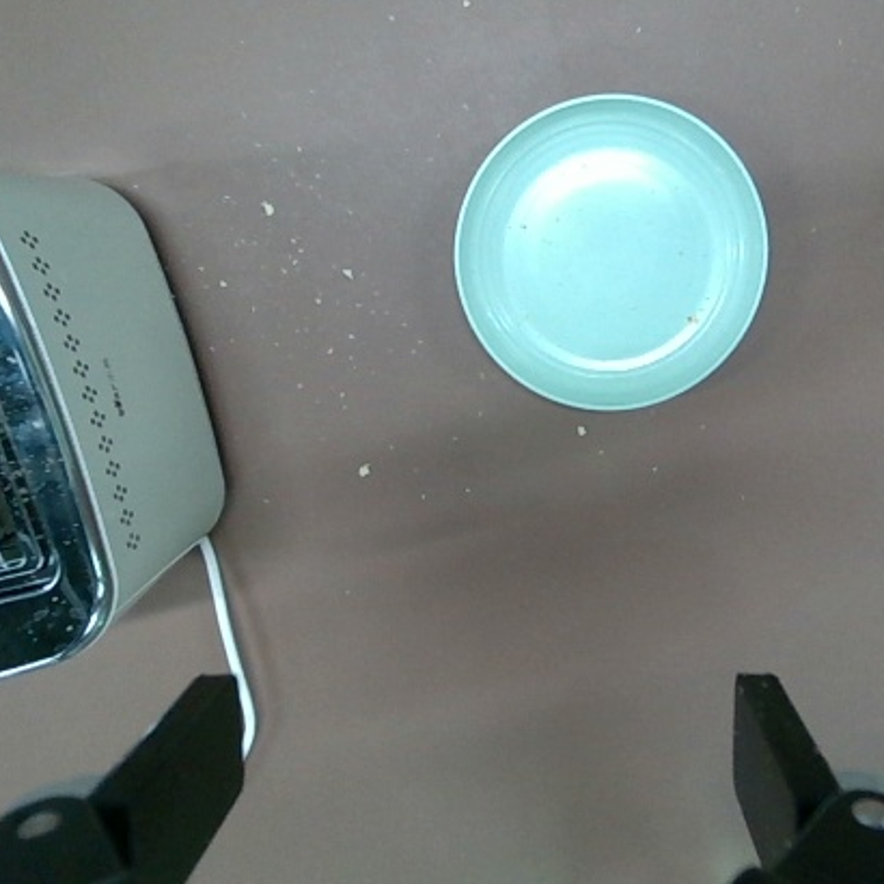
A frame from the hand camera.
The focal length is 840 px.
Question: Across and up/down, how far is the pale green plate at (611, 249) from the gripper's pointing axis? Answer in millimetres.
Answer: Right: 54 mm; up: 111 mm.

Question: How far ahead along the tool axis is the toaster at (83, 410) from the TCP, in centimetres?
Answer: 24.2 cm.

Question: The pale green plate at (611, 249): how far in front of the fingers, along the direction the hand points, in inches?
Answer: 15.5 in.

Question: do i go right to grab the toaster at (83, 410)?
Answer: No.

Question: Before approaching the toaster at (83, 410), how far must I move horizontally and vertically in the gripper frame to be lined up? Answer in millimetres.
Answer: Left: 214 mm; up: 24 mm.

